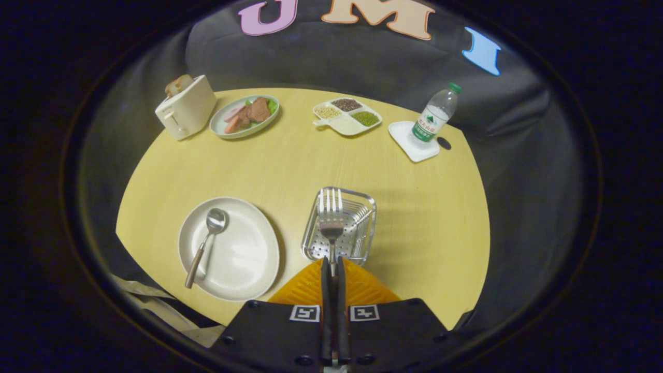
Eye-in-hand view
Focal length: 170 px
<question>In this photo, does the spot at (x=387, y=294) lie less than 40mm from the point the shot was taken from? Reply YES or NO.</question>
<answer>NO</answer>
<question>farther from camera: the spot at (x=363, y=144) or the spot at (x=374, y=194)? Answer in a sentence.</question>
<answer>The spot at (x=363, y=144) is the more distant one.</answer>
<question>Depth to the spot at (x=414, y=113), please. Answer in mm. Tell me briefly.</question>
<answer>492mm from the camera.</answer>
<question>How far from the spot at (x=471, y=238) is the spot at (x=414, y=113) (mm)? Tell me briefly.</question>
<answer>About 494mm, straight-line.</answer>
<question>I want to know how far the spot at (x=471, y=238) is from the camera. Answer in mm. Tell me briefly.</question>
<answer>Approximately 307mm.</answer>
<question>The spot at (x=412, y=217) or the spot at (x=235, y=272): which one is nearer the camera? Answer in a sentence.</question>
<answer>The spot at (x=235, y=272) is closer.</answer>
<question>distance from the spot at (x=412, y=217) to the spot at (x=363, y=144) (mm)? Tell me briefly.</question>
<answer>About 222mm.</answer>
